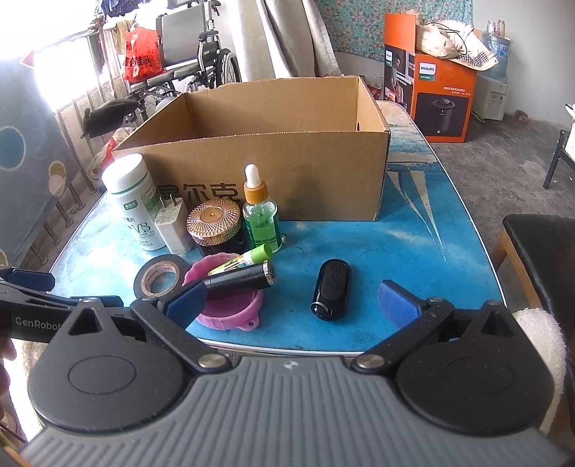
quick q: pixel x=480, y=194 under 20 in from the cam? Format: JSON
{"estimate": false}
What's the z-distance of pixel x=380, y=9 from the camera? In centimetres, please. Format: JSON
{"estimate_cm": 145.3}
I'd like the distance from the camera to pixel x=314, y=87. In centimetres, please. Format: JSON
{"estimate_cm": 40.5}
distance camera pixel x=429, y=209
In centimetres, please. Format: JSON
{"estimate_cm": 31.6}
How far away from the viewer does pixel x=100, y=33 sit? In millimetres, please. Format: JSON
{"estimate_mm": 1186}
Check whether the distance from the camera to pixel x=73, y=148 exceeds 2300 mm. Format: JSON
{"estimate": false}
